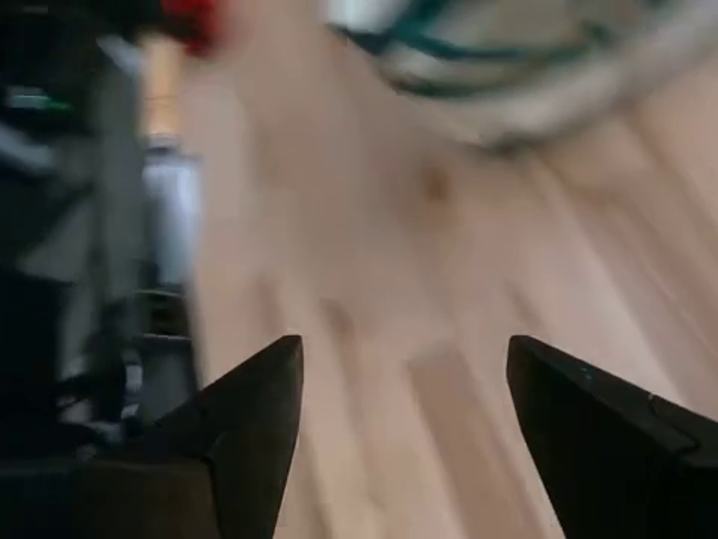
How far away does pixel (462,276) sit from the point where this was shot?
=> 30.6 cm
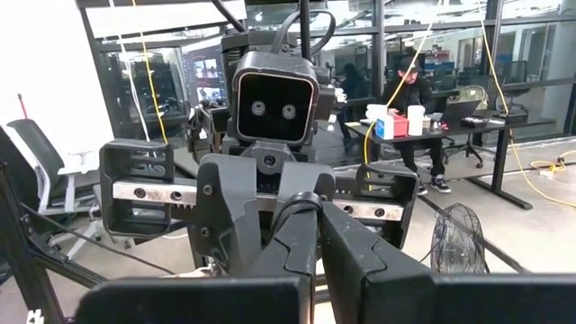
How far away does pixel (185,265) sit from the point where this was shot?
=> 212.1 cm
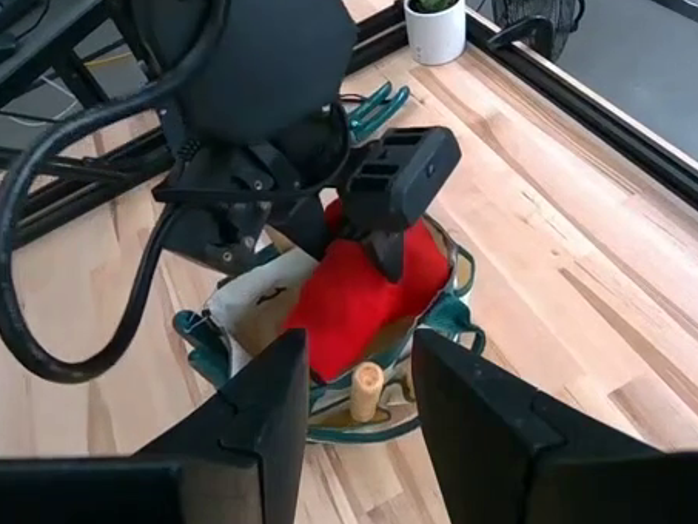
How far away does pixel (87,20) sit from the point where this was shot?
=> 90.9 cm
